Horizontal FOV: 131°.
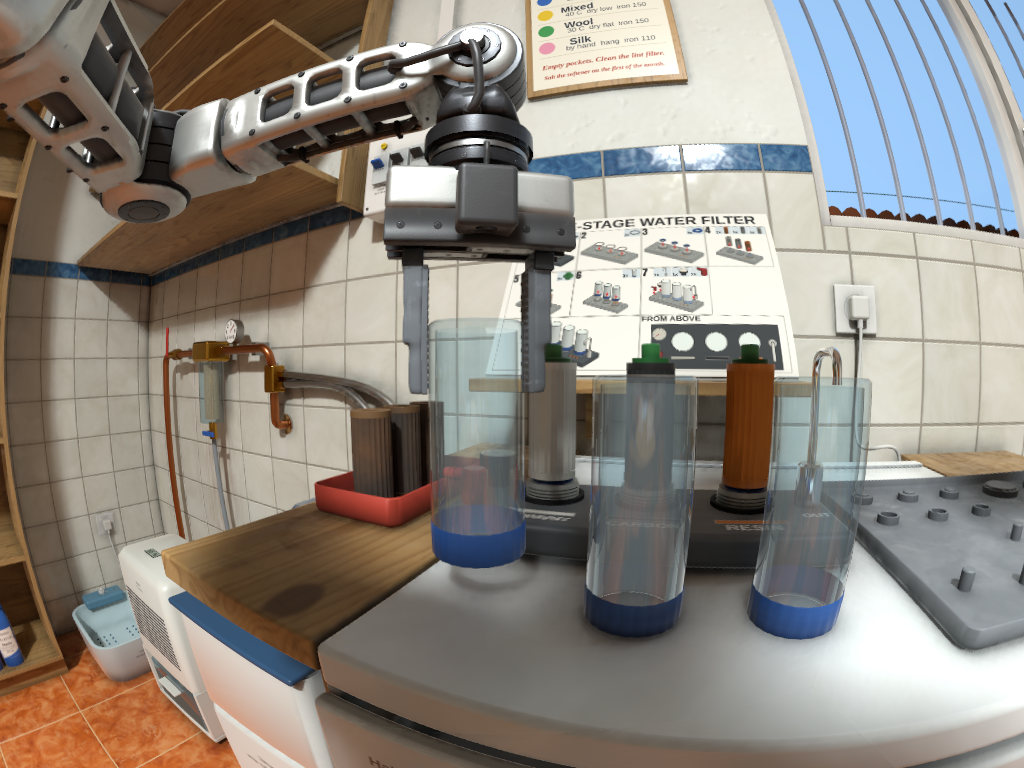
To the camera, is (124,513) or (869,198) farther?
(869,198)

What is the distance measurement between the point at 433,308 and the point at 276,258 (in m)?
0.552

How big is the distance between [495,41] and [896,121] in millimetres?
6601

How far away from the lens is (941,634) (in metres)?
0.138

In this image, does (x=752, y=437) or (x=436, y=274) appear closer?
(x=752, y=437)

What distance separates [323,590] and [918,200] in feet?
21.002

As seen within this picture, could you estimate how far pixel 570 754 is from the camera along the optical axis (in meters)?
0.144

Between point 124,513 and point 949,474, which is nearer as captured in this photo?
point 949,474

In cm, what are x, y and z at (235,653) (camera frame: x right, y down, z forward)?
(-38.0, 37.1, 45.3)

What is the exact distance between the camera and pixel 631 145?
73.6 centimetres

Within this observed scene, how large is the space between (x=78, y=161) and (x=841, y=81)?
6804mm

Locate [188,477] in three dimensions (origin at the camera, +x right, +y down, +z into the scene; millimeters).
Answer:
(-1185, 342, 1313)

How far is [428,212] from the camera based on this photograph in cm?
23.3

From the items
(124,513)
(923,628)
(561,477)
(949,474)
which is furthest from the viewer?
(124,513)

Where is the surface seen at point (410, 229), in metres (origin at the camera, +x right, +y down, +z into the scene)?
(-0.056, -0.085, 0.231)

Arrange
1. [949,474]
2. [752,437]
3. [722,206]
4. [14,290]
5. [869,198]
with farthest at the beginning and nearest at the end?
[869,198]
[14,290]
[722,206]
[949,474]
[752,437]

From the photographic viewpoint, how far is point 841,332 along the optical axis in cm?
60.9

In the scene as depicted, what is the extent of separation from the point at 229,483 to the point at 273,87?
1.315 metres

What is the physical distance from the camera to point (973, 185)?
10.046 ft

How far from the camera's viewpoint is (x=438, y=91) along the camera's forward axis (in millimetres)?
249

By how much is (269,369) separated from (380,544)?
0.849 metres

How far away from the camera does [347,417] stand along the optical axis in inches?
38.99

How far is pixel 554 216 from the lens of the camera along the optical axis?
24.8 centimetres
